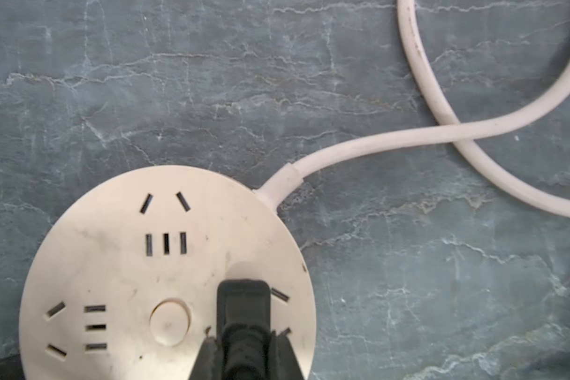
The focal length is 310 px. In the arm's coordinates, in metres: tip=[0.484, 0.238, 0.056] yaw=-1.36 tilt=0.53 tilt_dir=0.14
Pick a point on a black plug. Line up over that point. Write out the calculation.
Black plug: at (243, 301)
Spot straight below the gripper: (247, 352)
Gap right in the picture ≈ -0.001 m
Gap up in the picture ≈ 0.011 m
Picture right, in the arm's axes = (cos(yaw), sin(yaw)) = (cos(-1.36), sin(-1.36)) = (0.209, -0.978)
Picture up, in the arm's axes = (-sin(yaw), cos(yaw)) = (0.978, 0.209)
Move = gap right × picture right + gap up × picture up = -0.001 × (0.209, -0.978) + 0.011 × (0.978, 0.209) = (0.011, 0.003) m
Goal = tip + move = (0.484, 0.238) + (0.011, 0.003) = (0.495, 0.241) m
Distance to move = √(0.011² + 0.003²) = 0.011 m
Lined up before moving (within 0.02 m)? 0.011 < 0.02, so yes
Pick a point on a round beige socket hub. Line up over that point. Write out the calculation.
Round beige socket hub: at (107, 283)
Spot straight below the gripper: (247, 352)
Gap right in the picture ≈ -0.050 m
Gap up in the picture ≈ 0.015 m
Picture right, in the arm's axes = (cos(yaw), sin(yaw)) = (cos(-1.36), sin(-1.36)) = (0.209, -0.978)
Picture up, in the arm's axes = (-sin(yaw), cos(yaw)) = (0.978, 0.209)
Move = gap right × picture right + gap up × picture up = -0.050 × (0.209, -0.978) + 0.015 × (0.978, 0.209) = (0.004, 0.052) m
Goal = tip + move = (0.484, 0.238) + (0.004, 0.052) = (0.488, 0.290) m
Distance to move = √(0.004² + 0.052²) = 0.052 m
Lined up before moving (within 0.02 m)? 0.052 ≥ 0.02, so no
